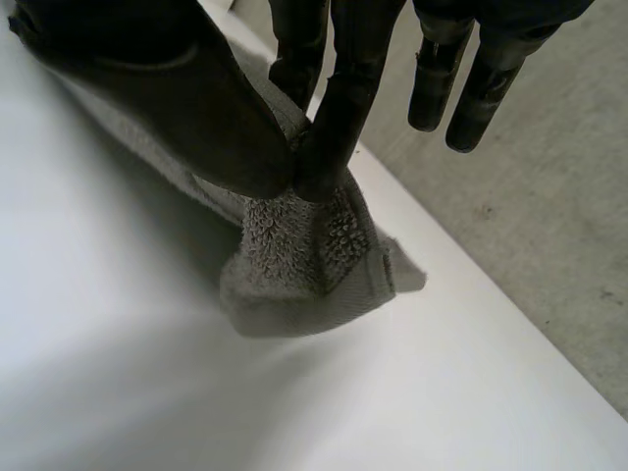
Input: Distance from camera: which is greater, the spot at pixel (594, 412) or the spot at pixel (78, 250)?
[1] the spot at pixel (594, 412) [2] the spot at pixel (78, 250)
Output: [1] the spot at pixel (594, 412)
Input: Of the spot at pixel (69, 437) and the spot at pixel (595, 141), which one is farther from the camera?
[1] the spot at pixel (69, 437) [2] the spot at pixel (595, 141)
Output: [2] the spot at pixel (595, 141)
Input: Work out how far the spot at pixel (21, 235) is from the spot at pixel (248, 363).
[1] 235mm [2] 165mm
Output: [2] 165mm
